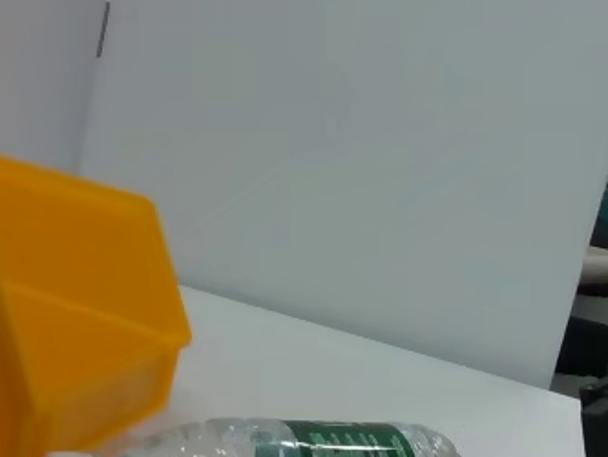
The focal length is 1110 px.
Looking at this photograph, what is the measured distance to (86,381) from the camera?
0.446 meters

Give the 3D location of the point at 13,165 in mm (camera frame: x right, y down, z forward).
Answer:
(-142, -31, 544)

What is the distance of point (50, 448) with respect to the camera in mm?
426

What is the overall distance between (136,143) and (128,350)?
0.375 m

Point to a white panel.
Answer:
(437,55)

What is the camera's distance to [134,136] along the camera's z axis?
87.0 cm

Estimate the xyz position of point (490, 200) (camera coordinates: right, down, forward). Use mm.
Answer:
(136, -21, 814)

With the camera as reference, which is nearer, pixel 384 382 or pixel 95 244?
pixel 95 244

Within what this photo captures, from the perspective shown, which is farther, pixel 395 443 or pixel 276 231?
pixel 276 231

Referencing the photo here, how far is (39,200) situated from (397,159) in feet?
1.151

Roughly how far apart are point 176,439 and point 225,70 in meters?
0.465

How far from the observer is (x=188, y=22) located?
84.8 centimetres

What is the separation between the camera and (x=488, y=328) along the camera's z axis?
2.710 ft

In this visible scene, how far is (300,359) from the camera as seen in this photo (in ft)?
2.449

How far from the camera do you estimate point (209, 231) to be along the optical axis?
86.6 centimetres

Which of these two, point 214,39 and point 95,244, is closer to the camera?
point 95,244

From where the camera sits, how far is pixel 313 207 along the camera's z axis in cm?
84.4

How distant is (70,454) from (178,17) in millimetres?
505
